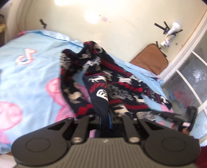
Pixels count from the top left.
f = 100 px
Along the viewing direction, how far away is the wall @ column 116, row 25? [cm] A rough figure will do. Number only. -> 52
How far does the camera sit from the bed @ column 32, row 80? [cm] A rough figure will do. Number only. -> 21
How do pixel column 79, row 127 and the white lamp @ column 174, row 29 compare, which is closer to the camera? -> pixel column 79, row 127
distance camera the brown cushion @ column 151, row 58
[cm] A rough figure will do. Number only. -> 71
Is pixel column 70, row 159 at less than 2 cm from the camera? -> no
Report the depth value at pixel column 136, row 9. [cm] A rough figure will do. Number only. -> 44
